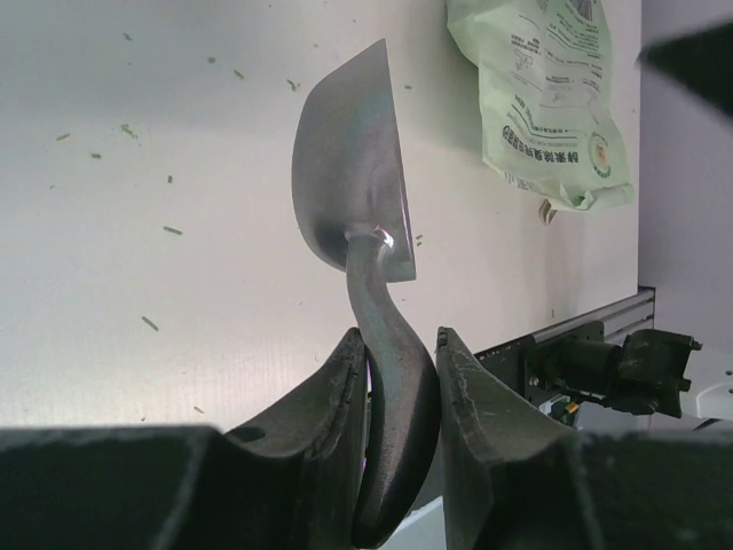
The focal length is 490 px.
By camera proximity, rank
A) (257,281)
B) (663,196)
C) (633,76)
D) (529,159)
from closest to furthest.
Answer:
(257,281) < (529,159) < (633,76) < (663,196)

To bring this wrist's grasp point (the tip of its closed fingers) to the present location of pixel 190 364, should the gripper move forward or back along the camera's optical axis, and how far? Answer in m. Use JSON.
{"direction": "forward", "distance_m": 0.160}

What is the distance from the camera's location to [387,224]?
0.532 feet

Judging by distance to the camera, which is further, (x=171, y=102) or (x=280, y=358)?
(x=280, y=358)

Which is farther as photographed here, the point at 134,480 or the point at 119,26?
the point at 119,26

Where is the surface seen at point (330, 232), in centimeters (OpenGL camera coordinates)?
(-1.2, 1.4, -16.8)

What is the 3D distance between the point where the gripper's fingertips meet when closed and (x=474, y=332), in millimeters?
355

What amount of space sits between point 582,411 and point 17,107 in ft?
2.167

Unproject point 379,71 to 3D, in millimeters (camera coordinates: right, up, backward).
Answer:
(5, 69, -168)

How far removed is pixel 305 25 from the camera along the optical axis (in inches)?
13.51

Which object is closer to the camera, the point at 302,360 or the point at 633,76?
the point at 302,360

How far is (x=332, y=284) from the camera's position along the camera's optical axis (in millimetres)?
373

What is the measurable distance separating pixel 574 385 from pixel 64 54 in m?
0.546

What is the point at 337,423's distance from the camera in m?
0.078

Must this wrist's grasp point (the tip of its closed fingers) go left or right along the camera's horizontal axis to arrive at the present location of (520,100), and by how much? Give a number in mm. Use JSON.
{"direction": "right", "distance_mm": 118}

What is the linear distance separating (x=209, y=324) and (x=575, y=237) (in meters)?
0.475

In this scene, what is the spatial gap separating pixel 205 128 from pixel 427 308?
236 millimetres

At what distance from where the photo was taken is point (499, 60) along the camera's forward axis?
1.273ft

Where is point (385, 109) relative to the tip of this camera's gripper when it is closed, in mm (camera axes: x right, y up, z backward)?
(-5, 73, -14)

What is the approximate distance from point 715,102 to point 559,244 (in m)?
0.331

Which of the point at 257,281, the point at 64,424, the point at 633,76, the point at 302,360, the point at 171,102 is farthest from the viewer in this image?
the point at 633,76

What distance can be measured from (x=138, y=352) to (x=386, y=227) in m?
0.195

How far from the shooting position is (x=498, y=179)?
0.497 metres

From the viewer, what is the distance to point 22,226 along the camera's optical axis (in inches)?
9.97

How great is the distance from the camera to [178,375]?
30.5 centimetres

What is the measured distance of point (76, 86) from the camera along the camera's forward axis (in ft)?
0.863

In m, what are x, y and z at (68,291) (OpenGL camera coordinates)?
(-0.153, -0.009, -0.267)
